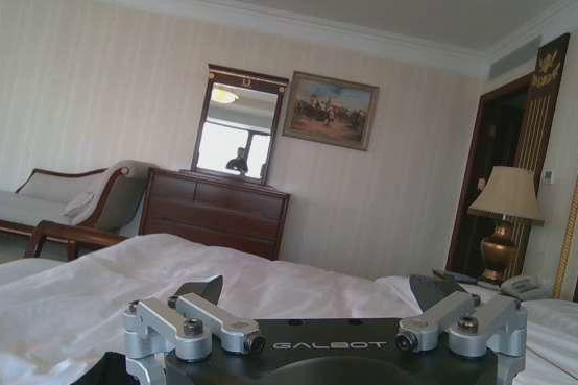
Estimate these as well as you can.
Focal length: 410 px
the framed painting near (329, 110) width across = 2.5 feet
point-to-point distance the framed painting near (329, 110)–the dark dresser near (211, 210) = 4.6 feet
